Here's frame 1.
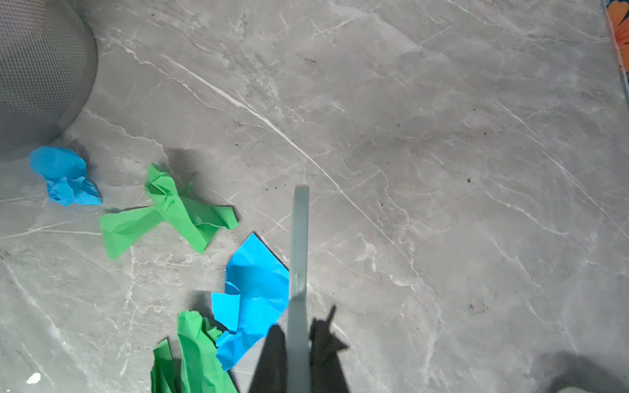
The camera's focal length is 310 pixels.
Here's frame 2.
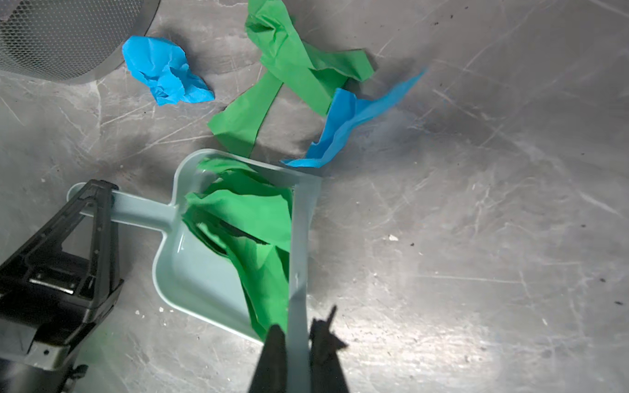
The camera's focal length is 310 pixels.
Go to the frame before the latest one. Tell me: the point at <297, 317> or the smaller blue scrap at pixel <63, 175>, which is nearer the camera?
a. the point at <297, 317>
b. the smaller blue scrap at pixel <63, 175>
a
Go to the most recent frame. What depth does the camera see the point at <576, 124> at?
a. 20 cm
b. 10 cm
a
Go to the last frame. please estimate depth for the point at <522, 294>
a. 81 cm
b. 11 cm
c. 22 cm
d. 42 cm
c
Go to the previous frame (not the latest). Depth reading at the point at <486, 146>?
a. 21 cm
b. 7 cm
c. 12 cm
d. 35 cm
d
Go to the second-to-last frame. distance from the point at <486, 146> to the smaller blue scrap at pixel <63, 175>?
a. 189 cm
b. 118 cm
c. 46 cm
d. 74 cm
c
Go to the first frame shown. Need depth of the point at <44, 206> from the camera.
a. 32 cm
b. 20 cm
a
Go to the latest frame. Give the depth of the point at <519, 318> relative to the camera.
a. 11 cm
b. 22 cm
b
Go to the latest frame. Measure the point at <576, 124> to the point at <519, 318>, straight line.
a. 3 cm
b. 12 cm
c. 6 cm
b
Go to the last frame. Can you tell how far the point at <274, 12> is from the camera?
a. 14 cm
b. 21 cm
b
